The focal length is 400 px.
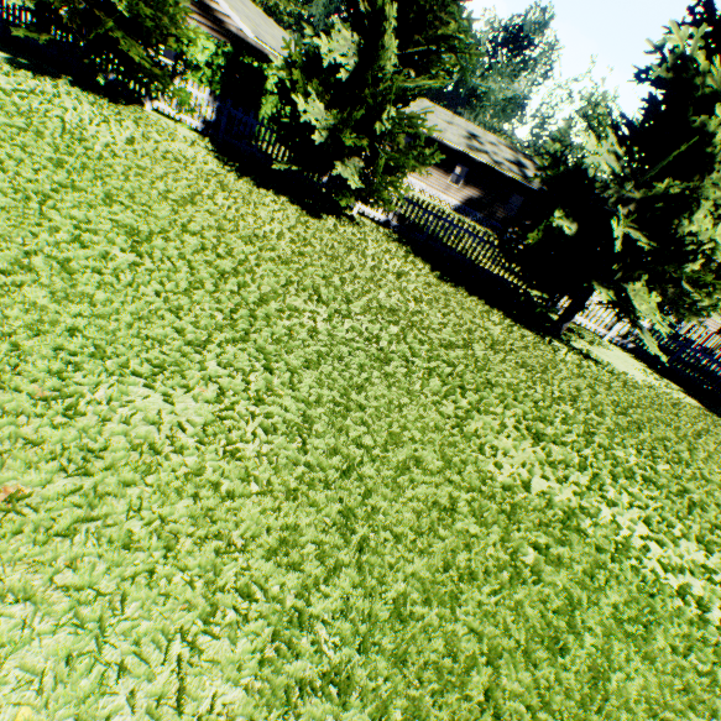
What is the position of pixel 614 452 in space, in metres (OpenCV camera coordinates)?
(3.97, 1.43, 6.30)

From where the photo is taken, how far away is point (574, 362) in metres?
9.68

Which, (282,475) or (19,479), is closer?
(19,479)

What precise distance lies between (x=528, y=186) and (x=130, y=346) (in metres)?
34.4

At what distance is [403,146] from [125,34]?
7.69 m

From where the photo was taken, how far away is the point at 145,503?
2.35 metres

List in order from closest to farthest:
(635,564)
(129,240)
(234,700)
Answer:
(234,700) < (635,564) < (129,240)

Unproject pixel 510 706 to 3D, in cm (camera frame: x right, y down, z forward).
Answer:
(88, 203, 236)

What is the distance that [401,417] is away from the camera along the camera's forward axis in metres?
4.32

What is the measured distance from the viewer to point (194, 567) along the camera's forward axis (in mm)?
2197

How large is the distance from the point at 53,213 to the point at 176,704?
5.21 meters

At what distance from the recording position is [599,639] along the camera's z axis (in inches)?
119

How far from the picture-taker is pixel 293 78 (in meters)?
8.30

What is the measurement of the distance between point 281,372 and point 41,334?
6.66ft

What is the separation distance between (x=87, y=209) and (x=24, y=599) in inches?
192

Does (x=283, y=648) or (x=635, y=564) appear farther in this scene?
(x=635, y=564)

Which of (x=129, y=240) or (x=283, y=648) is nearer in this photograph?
(x=283, y=648)

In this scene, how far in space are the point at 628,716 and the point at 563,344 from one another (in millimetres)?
9415

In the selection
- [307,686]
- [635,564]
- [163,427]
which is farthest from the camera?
[635,564]

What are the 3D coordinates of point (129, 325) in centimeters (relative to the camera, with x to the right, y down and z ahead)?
(-211, -31, 356)

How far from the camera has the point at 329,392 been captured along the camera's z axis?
4094 millimetres

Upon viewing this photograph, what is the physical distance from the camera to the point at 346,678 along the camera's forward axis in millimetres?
2106

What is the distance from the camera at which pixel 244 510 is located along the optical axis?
2.61 m
